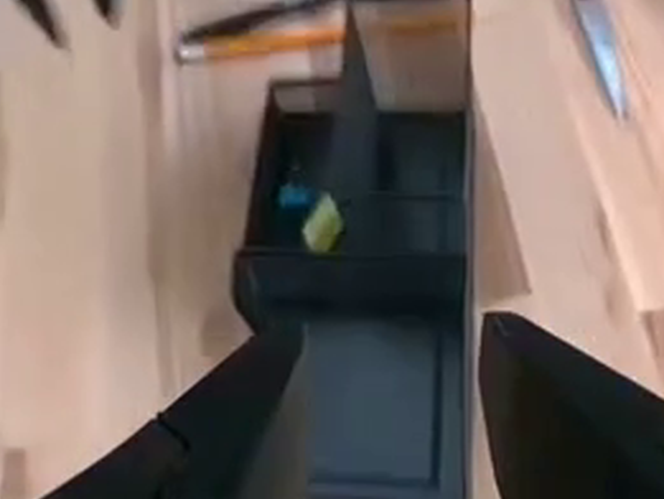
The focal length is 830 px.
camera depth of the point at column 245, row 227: 0.418 m
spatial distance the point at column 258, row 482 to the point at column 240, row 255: 0.311 m
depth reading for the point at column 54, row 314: 0.429 m
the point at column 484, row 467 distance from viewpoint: 0.364 m
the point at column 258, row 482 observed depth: 0.066 m
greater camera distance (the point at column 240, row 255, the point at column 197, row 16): The point at column 197, row 16
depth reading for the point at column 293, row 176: 0.429 m
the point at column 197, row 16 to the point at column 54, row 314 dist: 0.200 m
